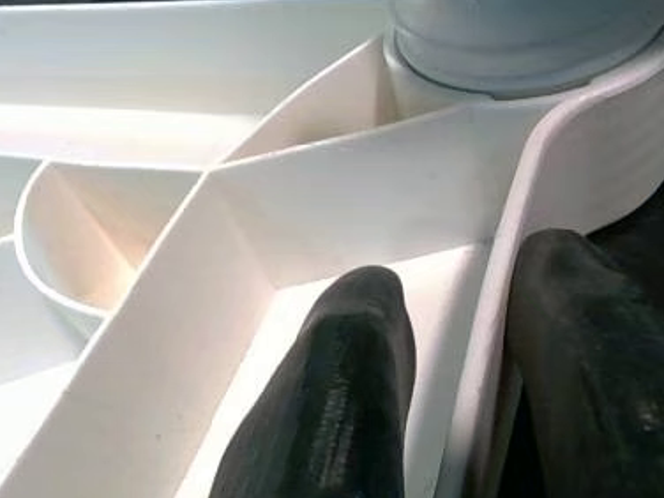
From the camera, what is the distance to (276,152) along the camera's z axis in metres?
0.125

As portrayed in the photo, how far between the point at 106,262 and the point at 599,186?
97 millimetres

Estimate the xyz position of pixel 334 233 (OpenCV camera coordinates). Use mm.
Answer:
(1, -3, 136)

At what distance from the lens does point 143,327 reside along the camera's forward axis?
4.56 inches

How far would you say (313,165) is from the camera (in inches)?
4.97

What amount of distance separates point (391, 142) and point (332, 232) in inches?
0.91

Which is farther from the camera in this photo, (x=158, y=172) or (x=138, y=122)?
(x=138, y=122)

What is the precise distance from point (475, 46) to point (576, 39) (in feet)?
0.051

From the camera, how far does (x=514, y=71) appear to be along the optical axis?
0.355 ft

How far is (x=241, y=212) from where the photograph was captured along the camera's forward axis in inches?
5.28

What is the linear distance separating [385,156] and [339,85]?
24 millimetres

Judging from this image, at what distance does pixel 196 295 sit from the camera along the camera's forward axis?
0.128 meters

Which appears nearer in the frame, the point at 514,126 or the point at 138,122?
the point at 514,126

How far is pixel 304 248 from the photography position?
13.9cm

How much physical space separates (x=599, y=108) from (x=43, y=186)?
0.342ft

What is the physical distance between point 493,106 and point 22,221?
8.7cm

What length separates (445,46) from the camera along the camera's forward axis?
0.115 meters

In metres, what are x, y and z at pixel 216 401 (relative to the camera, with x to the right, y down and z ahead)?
(-0.021, 0.028, 0.134)

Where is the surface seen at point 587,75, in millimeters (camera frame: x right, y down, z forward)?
(39, -27, 105)

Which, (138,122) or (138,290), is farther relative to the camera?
(138,122)

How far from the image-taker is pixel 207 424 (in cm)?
13.2
